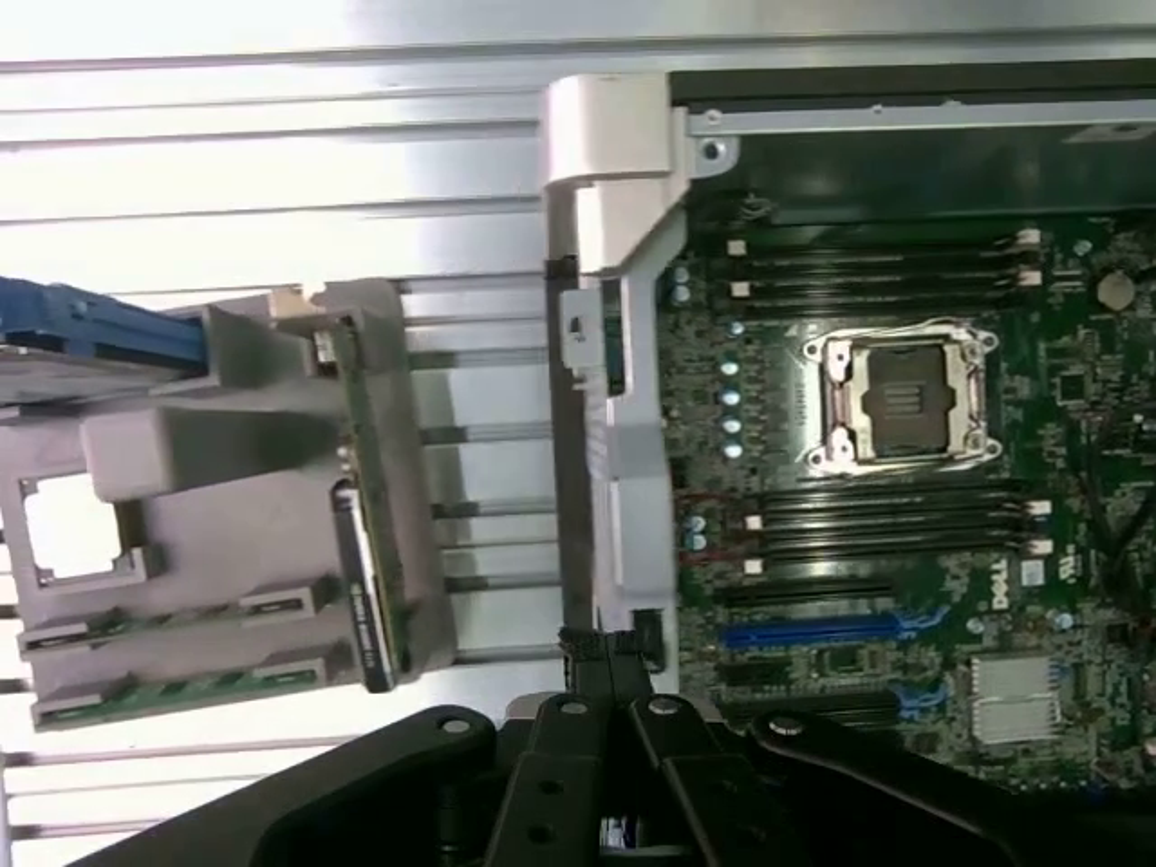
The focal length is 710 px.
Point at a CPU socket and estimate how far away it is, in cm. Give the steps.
Pixel: (900, 387)
Edges: (822, 399), (983, 394)
Span in the image = √((983 − 822)² + (399 − 394)²) = 161 px
Real span ≈ 8.5 cm
Depth = focal length × real span ÷ span in the image = 710 × 8.5 ÷ 161 = 37.5 cm
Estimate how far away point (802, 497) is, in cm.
36.7
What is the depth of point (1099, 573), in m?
0.37
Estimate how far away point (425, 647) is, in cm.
35.5
